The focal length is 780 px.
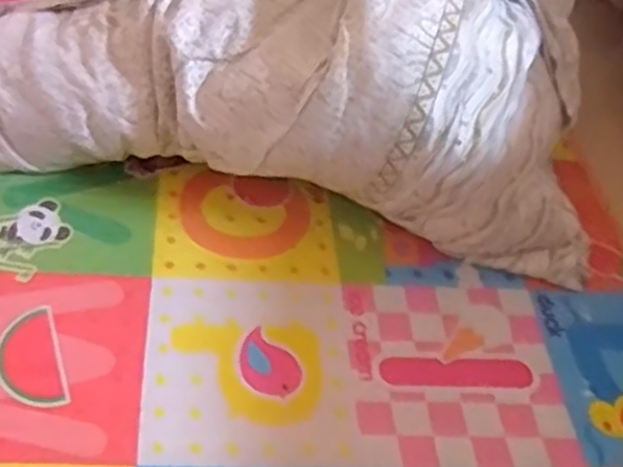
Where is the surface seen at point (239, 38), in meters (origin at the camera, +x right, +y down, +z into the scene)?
(-0.076, -0.207, 0.816)

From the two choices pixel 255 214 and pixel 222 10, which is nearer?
pixel 222 10

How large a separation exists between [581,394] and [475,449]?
0.451 feet

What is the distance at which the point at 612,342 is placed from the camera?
870mm

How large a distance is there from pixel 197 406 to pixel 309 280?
7.97 inches

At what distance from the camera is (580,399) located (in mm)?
822

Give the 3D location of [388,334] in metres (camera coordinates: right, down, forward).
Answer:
(0.080, 0.107, 0.837)

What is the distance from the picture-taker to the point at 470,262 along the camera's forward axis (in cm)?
93.7

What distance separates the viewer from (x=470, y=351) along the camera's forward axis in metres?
0.837

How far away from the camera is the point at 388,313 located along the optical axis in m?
0.851

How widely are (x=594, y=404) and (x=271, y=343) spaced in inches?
12.97

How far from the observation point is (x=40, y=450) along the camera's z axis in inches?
27.19

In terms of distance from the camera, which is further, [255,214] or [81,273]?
[255,214]

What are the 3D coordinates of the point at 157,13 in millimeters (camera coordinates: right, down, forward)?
(-167, -240, 829)

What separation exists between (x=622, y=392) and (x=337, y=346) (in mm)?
292

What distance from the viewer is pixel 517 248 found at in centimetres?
88.8

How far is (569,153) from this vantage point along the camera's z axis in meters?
1.080

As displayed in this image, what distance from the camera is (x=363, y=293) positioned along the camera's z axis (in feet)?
2.838

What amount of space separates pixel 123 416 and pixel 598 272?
56.2 centimetres

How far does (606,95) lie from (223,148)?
1.913 ft

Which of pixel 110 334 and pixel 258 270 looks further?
pixel 258 270
